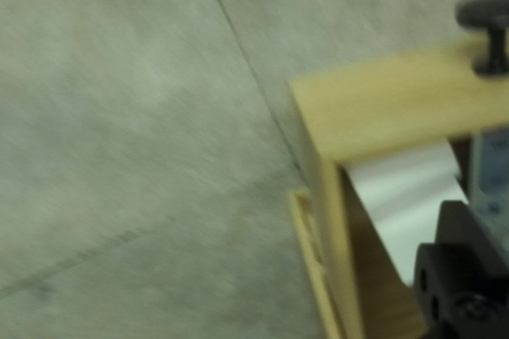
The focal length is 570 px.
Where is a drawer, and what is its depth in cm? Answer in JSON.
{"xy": [496, 94], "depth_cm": 20.8}
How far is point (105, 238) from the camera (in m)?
0.40
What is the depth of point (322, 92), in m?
0.23
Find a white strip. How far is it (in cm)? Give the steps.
Location: (410, 200)
Edge pixels: (374, 228), (458, 185)
Apparent span = √((458 − 374)² + (228 − 185)²) = 94 px
Physical span ≈ 3.9 cm
Distance from the camera = focal length × physical span ÷ apparent span = 570 × 3.9 ÷ 94 = 23.6 cm
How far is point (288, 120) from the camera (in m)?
0.36
